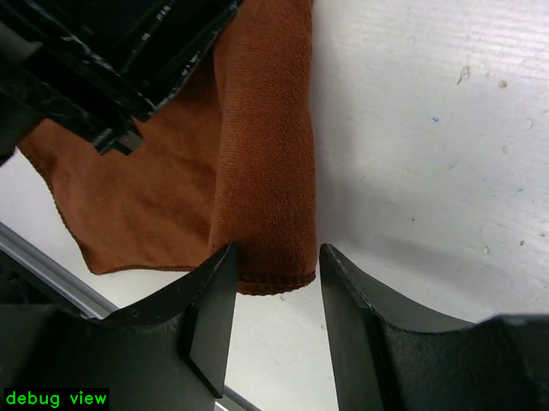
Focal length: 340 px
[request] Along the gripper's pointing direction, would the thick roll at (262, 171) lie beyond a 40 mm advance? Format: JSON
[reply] {"value": false}
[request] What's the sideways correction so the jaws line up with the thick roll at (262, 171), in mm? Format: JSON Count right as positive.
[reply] {"right_mm": -7}
